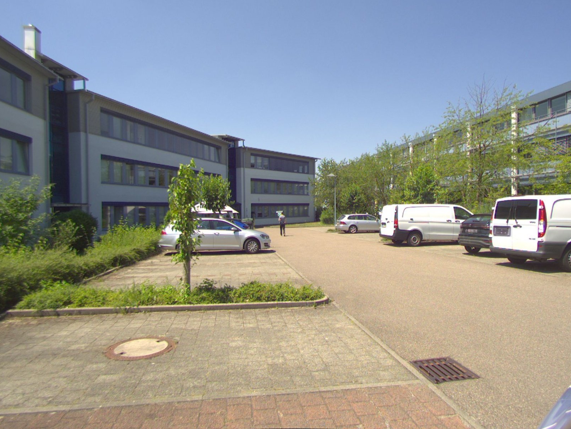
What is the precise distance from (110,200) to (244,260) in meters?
17.9

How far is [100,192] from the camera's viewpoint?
25.1m

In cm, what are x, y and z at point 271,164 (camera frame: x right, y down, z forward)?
(-189, -671, 4931)

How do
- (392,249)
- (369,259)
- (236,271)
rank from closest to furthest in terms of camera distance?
(236,271) → (369,259) → (392,249)

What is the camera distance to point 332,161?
45161 mm

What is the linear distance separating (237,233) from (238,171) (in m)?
32.0

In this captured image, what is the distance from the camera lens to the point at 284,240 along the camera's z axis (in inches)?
839

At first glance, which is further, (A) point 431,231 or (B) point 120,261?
(A) point 431,231

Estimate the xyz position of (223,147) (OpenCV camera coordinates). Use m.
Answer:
(-7.22, -7.59, 41.97)

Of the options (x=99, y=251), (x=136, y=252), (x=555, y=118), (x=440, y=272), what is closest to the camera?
(x=440, y=272)

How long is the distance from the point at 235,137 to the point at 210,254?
106ft

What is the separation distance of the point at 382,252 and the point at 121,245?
30.0 ft

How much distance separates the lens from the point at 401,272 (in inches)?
355

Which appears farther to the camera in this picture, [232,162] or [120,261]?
[232,162]

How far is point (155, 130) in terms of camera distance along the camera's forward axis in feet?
101

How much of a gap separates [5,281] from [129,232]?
9.71m

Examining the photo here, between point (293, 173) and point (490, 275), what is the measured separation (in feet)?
148

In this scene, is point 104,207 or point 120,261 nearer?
point 120,261

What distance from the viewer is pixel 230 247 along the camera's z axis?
14.4 meters

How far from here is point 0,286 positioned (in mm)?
5551

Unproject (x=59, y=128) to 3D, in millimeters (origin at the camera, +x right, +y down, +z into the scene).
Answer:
(-14694, -5395, 23431)

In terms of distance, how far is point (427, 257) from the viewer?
1164 centimetres

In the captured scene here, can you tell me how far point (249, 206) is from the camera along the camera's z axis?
46244mm
